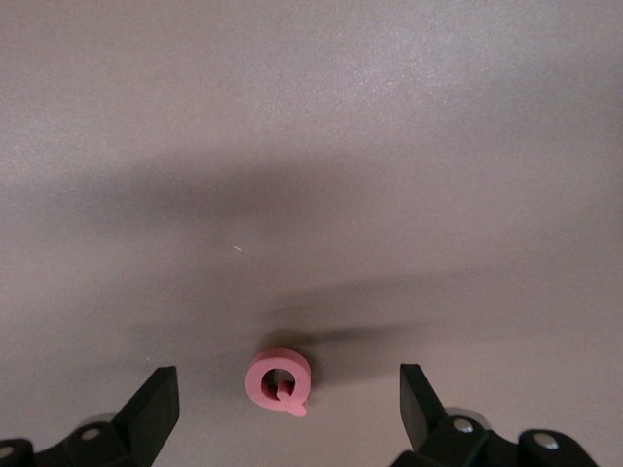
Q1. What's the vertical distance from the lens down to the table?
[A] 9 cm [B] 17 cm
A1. [B] 17 cm

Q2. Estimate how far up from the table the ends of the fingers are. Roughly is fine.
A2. 3 cm

